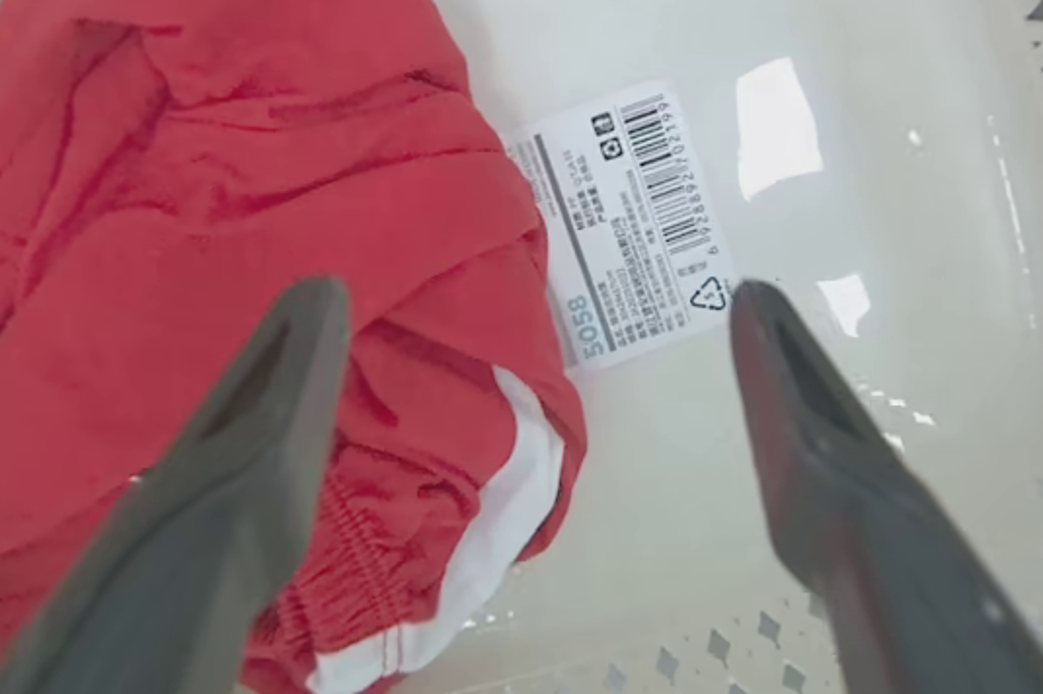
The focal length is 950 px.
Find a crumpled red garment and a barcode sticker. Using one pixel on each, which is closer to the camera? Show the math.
Crumpled red garment: pixel (197, 176), depth ~ 17.6 cm
Barcode sticker: pixel (622, 225), depth ~ 25.9 cm
Depths: 17.6 < 25.9
Closer: crumpled red garment
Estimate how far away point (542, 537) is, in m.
0.21
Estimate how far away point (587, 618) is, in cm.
22.0
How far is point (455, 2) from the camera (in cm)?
25.0
